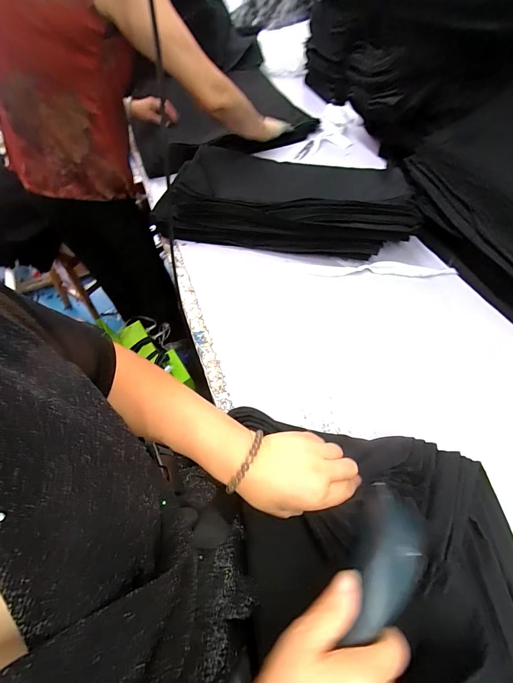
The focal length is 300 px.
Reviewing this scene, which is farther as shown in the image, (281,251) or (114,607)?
(281,251)

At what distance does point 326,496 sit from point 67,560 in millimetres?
240

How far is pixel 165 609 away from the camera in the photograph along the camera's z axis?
0.163 metres

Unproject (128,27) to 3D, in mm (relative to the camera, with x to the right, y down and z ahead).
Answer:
(-238, -586, 569)

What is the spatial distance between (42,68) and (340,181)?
0.652m

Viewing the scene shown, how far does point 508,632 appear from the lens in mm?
298

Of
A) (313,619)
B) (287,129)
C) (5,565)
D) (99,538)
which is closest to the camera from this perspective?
(5,565)

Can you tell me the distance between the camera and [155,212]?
731mm

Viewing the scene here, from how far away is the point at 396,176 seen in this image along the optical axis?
72.5cm

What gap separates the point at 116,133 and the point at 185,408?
27.85 inches

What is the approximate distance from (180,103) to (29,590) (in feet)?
3.756

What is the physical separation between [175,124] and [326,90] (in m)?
0.600

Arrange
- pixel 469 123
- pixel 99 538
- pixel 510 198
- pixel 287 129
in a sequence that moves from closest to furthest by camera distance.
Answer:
pixel 99 538
pixel 510 198
pixel 469 123
pixel 287 129

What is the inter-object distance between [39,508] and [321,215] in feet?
2.080

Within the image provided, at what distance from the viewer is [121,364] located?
334 millimetres

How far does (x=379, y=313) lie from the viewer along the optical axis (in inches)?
24.33

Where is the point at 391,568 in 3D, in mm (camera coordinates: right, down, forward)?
(109, 185, 247)

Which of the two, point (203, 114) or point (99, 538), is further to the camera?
point (203, 114)

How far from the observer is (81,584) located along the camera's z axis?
0.444 feet

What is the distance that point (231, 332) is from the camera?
73.0 cm

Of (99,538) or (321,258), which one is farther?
(321,258)

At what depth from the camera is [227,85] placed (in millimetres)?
703

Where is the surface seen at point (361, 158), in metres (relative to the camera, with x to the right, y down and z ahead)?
(0.313, -0.546, 0.905)
